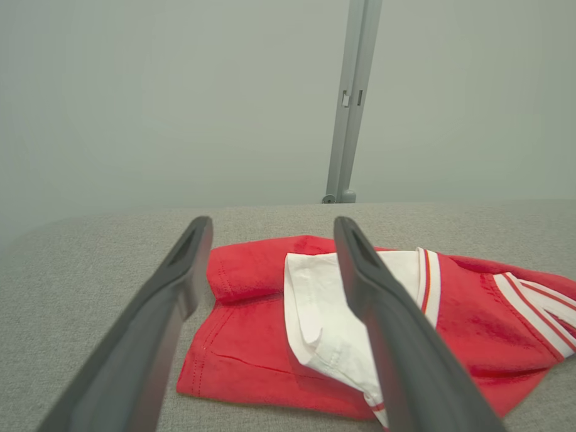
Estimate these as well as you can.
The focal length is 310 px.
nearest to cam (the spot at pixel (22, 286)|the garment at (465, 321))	The garment at (465, 321).
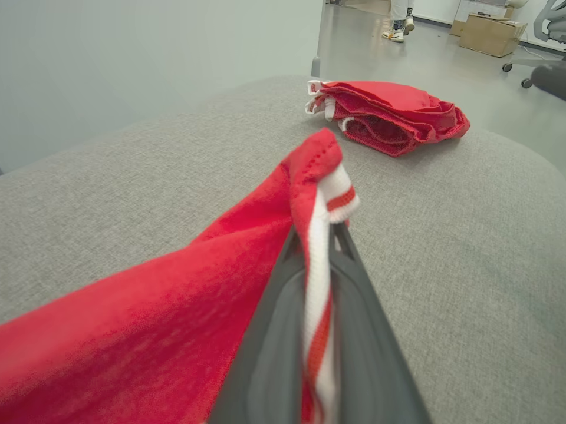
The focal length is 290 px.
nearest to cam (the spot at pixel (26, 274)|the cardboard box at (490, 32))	The spot at pixel (26, 274).
